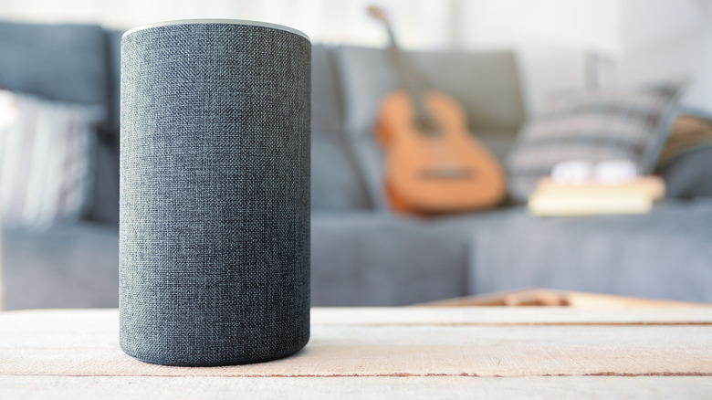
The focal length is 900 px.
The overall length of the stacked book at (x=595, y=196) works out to 25 centimeters.
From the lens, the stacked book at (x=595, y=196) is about 167 centimeters away.
